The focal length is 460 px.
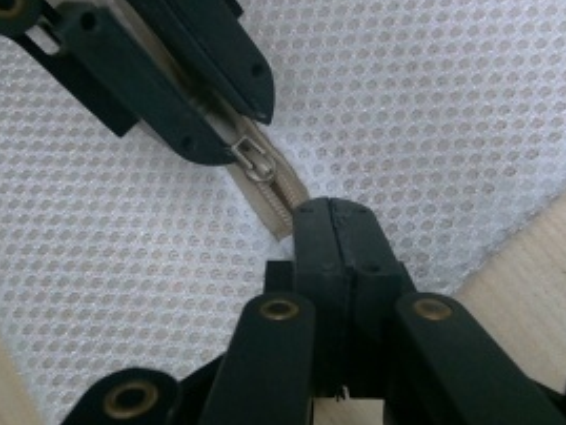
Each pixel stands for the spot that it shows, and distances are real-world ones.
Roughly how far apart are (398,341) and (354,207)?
0.106 ft

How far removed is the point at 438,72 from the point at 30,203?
0.370ft

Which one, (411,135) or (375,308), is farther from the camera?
(411,135)

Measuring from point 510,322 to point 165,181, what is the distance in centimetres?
9.2

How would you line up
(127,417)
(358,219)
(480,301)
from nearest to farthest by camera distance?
(127,417), (358,219), (480,301)

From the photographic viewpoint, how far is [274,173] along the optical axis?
4.56 inches

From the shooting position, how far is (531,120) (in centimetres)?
11.2

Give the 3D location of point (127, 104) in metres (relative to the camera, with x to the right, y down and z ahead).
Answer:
(-0.028, -0.019, 0.081)

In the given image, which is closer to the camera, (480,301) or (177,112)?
(177,112)

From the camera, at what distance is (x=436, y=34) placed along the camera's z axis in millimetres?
116

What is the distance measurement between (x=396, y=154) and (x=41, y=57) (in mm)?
79

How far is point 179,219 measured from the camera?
117 mm

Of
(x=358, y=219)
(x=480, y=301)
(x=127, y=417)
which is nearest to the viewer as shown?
(x=127, y=417)

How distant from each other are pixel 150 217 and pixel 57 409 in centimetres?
5.2

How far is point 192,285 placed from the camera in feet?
0.377

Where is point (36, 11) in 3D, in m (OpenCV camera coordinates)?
(-0.037, -0.030, 0.069)

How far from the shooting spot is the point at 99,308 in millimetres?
116

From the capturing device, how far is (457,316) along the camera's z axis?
62 millimetres

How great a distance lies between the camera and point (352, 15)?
0.391 feet

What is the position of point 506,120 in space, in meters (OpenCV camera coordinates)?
(0.056, -0.023, 0.112)

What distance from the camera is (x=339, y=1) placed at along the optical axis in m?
0.120

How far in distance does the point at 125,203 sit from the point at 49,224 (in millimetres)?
22

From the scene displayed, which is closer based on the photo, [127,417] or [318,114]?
[127,417]
